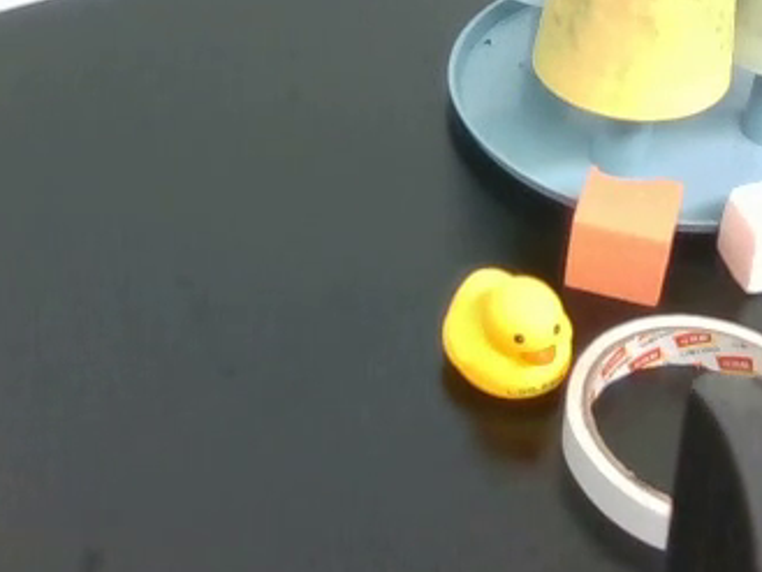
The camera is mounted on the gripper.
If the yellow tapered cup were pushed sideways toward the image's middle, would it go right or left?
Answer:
Left
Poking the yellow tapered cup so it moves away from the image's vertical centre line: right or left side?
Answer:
Left
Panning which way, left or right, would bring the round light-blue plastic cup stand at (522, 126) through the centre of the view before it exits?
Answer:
Right
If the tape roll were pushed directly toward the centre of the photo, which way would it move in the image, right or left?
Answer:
Left
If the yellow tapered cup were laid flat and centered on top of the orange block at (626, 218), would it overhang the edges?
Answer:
Yes
